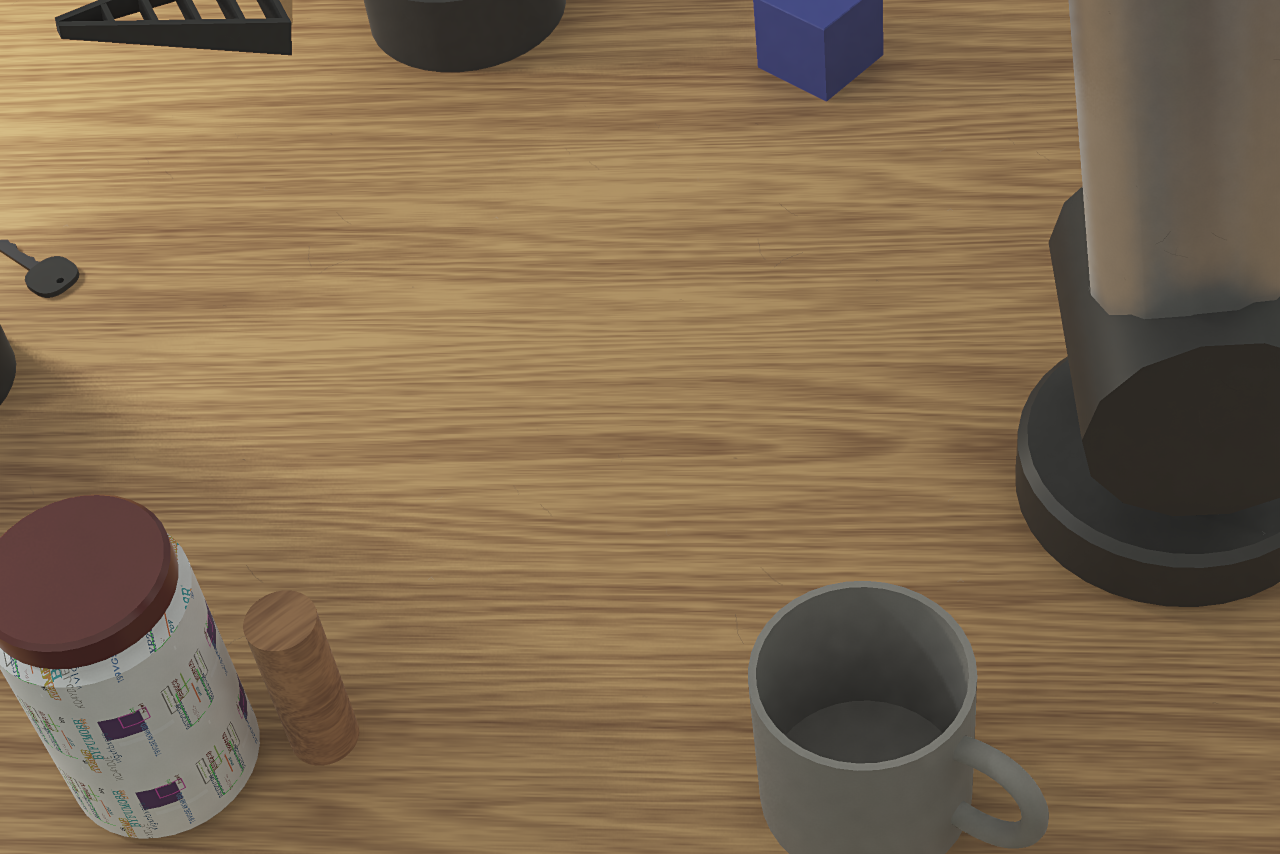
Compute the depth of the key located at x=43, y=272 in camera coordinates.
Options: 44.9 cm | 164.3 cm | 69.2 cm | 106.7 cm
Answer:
106.7 cm
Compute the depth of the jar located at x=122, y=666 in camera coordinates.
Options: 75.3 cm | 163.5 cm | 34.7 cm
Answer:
75.3 cm
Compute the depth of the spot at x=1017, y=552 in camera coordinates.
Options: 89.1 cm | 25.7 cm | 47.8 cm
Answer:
89.1 cm
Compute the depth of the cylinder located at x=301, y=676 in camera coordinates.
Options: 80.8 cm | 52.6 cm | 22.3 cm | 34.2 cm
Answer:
80.8 cm
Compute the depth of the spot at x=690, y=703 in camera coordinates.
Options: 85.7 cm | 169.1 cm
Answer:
85.7 cm
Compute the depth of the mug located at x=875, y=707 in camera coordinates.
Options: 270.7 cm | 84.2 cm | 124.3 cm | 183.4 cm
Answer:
84.2 cm
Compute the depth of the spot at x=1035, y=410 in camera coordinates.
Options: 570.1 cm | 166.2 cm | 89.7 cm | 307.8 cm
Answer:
89.7 cm
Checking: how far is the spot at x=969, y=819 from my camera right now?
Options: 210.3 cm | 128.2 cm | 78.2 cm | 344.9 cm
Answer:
78.2 cm
